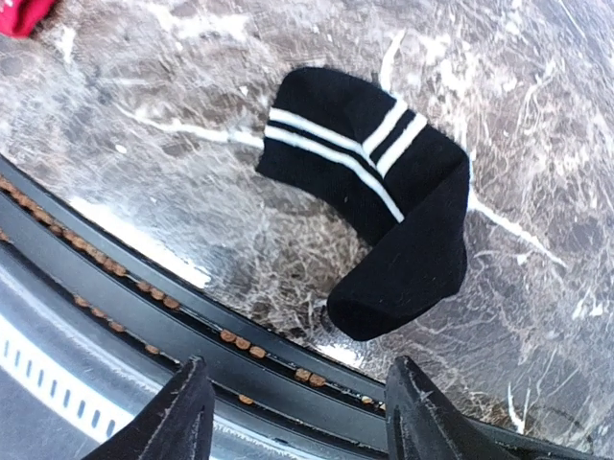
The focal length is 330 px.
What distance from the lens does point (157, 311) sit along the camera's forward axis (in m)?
0.15

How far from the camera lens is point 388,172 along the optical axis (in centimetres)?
14.7

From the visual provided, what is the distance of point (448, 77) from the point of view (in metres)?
0.16

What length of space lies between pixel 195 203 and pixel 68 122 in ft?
0.31

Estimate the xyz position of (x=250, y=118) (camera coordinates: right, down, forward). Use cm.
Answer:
(-2.3, -5.5, 15.5)

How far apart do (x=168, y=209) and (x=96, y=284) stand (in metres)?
0.06

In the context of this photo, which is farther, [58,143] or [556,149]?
[556,149]

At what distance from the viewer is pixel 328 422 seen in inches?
6.34

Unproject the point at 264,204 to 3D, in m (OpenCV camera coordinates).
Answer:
(-0.016, -0.012, 0.157)

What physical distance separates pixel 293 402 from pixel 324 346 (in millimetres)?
37

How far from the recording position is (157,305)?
15.7 cm

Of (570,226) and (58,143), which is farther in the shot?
(570,226)

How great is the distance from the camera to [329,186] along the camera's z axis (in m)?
0.15

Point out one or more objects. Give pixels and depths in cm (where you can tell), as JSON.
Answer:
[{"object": "black sock", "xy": [414, 257]}, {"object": "black rail", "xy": [192, 326], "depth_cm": 15.8}]

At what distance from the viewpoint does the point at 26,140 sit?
5.75 inches

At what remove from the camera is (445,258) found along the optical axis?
0.445 feet

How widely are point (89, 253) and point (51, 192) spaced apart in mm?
43
